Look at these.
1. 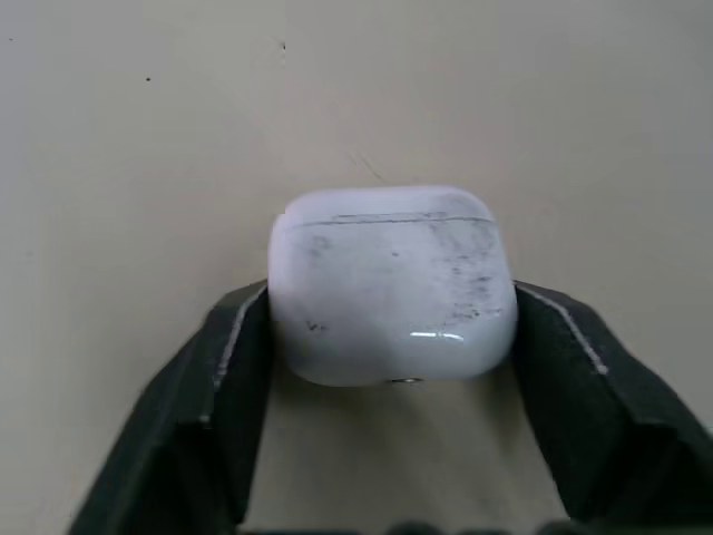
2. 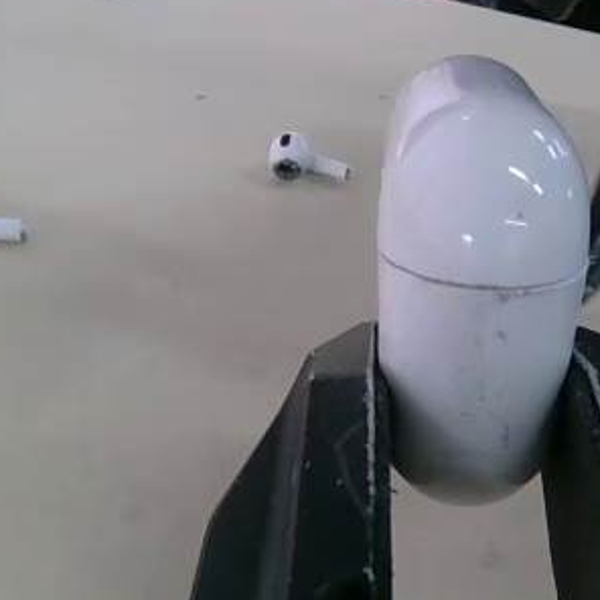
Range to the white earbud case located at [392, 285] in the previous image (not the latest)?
8.2 cm
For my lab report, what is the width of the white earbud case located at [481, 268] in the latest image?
2.0 cm
